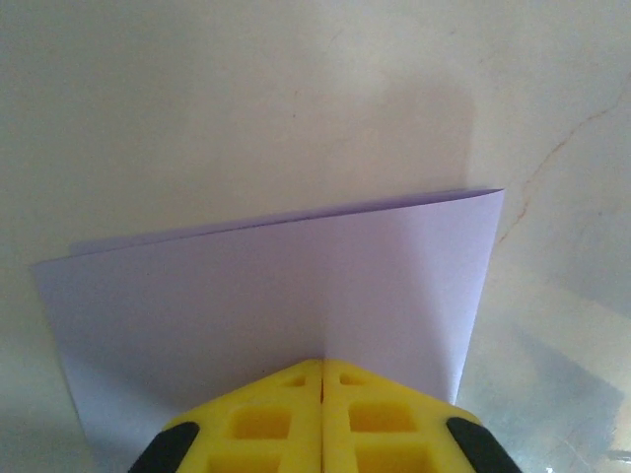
Q1. Estimate the camera's range to the surface at <564, 66>.
A1. Around 3.8 inches

Q2. Quick one: depth of the surface at <522, 235>?
A2. Around 4.5 inches

Q3. Compute the norm of the vector from the surface at <240, 404> to the surface at <522, 235>.
A3. Around 3.7 inches

Q4. Between the surface at <534, 291> and the surface at <166, 265>, how far is it?
A4. Around 4.7 inches

Q5. how far apart the surface at <179, 275> and the surface at <478, 211>
A5. Around 3.0 inches

Q6. From the camera's point of view, which is nearer: the surface at <534, 291> or the surface at <166, 265>?
A6. The surface at <166, 265>

Q7. If I'm looking through this camera, how far away is the surface at <179, 275>?
A7. Around 2.8 inches

